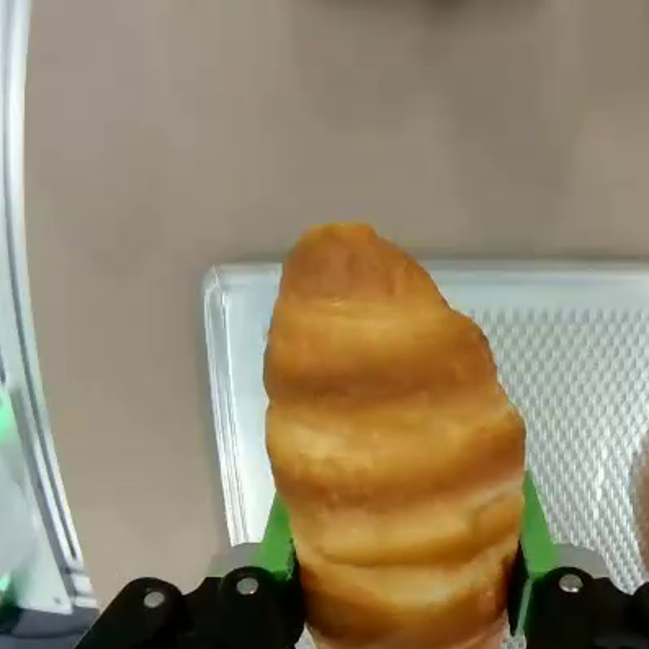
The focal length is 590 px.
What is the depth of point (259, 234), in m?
0.295
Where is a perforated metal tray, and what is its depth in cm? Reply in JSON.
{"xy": [608, 352], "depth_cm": 32.6}
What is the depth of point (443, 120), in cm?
28.6
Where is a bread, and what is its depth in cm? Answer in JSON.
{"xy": [394, 430], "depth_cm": 9.9}
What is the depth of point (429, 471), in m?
0.099
